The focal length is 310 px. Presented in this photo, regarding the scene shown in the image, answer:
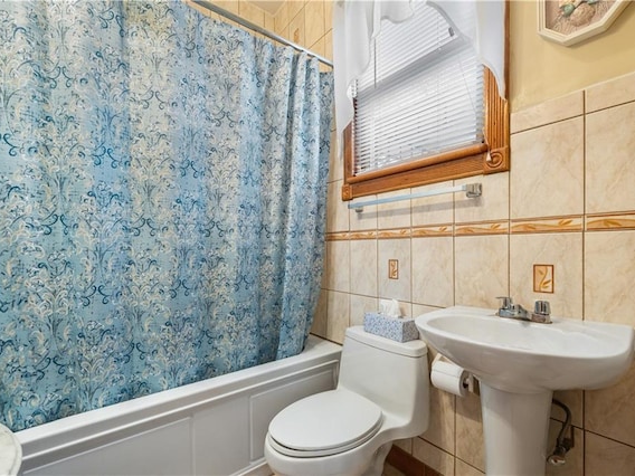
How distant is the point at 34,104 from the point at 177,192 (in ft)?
1.67

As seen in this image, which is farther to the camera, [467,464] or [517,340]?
[467,464]

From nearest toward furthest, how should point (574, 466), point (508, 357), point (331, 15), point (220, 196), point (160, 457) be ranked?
point (508, 357) → point (574, 466) → point (160, 457) → point (220, 196) → point (331, 15)

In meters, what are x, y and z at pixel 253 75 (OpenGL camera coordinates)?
(-0.32, 0.80, -1.55)

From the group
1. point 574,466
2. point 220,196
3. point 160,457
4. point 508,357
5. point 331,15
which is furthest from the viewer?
point 331,15

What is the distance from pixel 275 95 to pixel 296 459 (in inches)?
62.9

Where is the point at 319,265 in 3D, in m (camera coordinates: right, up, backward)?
(0.01, -0.16, -1.81)

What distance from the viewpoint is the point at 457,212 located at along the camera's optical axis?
4.03ft

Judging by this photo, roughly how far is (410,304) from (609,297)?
2.22 ft

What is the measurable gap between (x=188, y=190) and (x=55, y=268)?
54 centimetres

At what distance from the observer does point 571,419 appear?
3.11 feet

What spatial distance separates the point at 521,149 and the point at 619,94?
263 mm

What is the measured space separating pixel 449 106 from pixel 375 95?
454 mm

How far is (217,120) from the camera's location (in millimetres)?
1455

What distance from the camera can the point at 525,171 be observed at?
3.43 feet

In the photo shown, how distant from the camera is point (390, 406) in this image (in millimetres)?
1254

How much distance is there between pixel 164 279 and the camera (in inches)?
50.8

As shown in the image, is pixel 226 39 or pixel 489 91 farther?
pixel 226 39

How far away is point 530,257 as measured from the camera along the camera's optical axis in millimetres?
1029

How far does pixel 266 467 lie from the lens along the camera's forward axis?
141 cm

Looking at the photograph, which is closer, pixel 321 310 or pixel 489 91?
pixel 489 91

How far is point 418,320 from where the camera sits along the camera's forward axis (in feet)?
3.25

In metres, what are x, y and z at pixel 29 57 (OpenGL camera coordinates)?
(-0.93, 0.58, -1.02)
